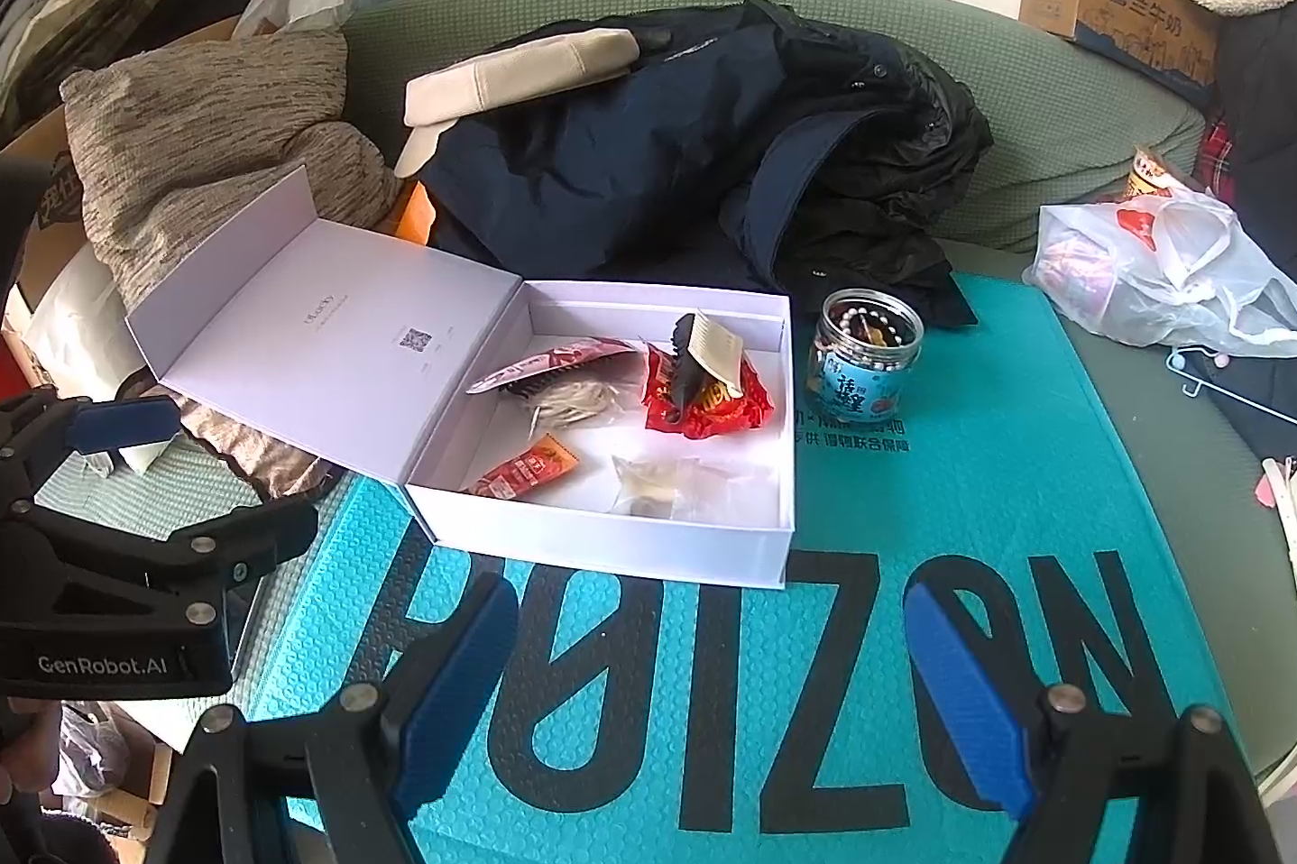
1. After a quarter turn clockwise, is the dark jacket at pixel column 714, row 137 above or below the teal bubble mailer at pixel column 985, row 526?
Above.
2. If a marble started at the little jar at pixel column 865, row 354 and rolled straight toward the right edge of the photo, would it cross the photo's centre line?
No.
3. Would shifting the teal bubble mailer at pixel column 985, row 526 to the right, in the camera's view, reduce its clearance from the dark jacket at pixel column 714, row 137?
No.
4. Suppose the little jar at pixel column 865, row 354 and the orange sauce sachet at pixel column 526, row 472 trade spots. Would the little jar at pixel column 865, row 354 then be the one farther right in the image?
No.
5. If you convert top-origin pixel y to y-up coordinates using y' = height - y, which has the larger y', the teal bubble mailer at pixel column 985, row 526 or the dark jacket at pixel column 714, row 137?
The dark jacket.
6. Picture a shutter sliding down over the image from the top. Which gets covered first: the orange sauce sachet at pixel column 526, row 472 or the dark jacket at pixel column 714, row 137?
The dark jacket.
